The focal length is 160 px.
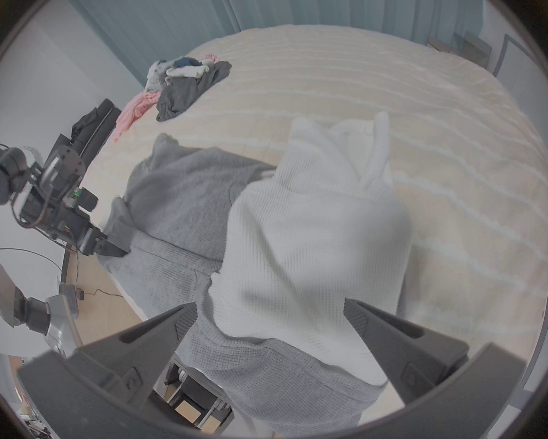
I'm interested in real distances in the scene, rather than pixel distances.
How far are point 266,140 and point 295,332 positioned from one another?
0.259 meters

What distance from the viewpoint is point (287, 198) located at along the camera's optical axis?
7.03 inches

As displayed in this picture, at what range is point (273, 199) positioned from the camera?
0.174 metres

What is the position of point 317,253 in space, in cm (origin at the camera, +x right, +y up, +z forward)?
(4.0, -3.1, 14.1)

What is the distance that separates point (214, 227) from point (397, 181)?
0.819 ft

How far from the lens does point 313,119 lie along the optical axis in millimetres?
237

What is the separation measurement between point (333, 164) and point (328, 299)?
143 mm

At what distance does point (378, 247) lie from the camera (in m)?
0.126

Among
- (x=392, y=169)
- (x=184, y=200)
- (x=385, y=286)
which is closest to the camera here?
(x=385, y=286)

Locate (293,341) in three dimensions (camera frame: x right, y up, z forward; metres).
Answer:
(0.020, -0.119, 0.130)

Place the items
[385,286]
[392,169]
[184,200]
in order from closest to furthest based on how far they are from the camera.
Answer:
[385,286], [392,169], [184,200]

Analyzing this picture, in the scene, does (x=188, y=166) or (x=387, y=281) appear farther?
(x=188, y=166)

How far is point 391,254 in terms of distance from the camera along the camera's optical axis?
122mm

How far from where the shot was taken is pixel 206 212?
205 mm

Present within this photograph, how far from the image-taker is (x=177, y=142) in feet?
0.992

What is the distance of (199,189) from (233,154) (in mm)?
75

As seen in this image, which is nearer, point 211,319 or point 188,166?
point 211,319

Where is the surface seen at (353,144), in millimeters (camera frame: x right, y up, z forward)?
(110, 102, 194)

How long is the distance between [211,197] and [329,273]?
0.572 feet

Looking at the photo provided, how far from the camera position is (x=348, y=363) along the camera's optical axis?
4.29 inches

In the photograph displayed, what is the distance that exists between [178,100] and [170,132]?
0.113 metres

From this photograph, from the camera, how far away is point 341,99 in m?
0.245

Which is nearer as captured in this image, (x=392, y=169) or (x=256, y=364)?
(x=256, y=364)
